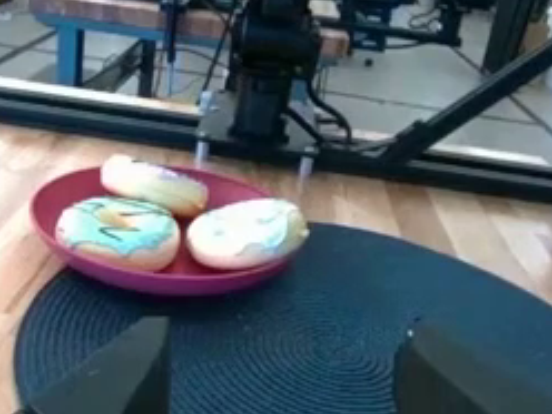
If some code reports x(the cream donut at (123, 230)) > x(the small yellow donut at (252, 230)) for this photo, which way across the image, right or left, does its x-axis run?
Left.

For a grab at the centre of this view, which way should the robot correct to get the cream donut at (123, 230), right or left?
Left.

